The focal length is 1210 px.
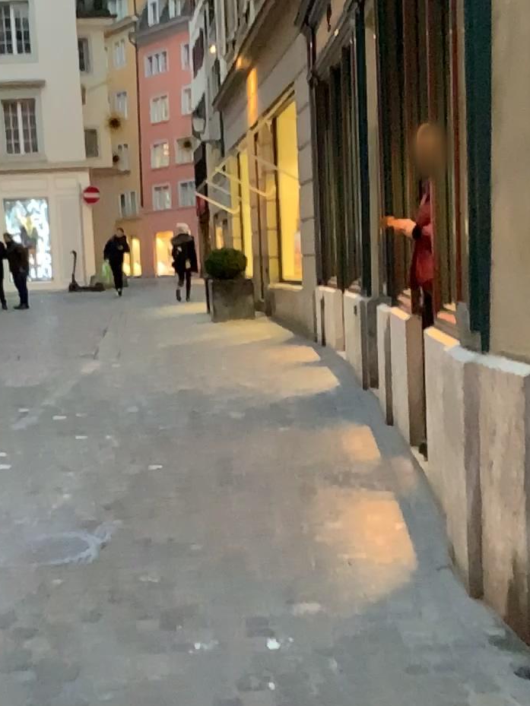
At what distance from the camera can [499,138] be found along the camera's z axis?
3.72m

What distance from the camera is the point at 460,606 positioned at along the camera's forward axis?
4020mm

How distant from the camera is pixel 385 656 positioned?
11.7 feet

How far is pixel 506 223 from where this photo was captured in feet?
12.3

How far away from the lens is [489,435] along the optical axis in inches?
152
